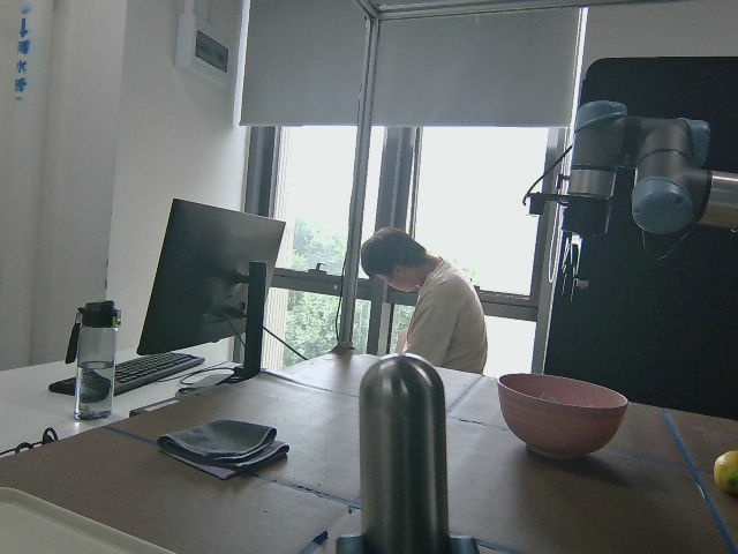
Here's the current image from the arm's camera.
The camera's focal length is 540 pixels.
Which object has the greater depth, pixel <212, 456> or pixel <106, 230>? pixel <106, 230>
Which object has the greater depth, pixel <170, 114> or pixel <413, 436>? pixel <170, 114>
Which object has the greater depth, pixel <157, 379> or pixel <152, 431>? pixel <157, 379>
